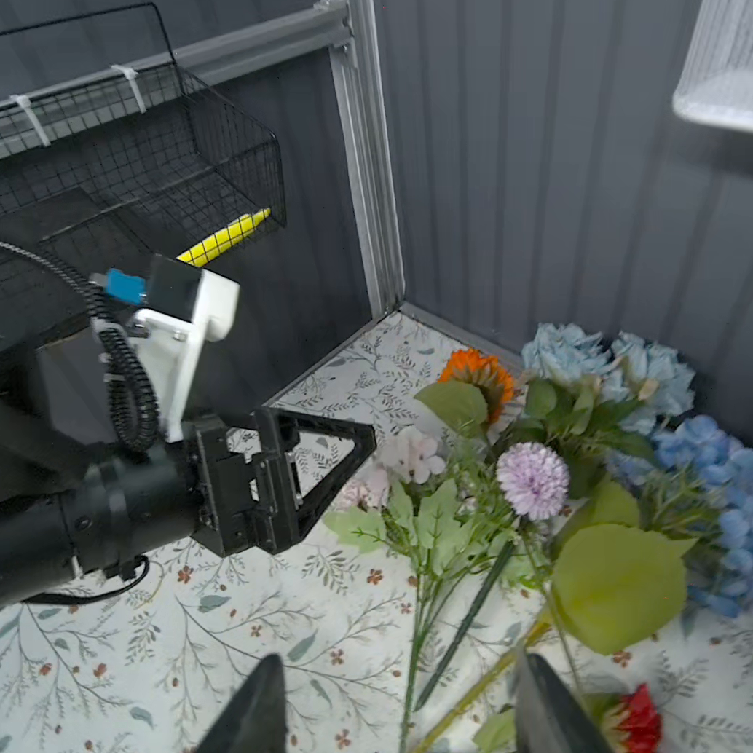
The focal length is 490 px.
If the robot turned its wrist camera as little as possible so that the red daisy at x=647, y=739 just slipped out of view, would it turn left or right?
left

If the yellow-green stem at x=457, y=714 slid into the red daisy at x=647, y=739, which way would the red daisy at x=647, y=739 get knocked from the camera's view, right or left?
right

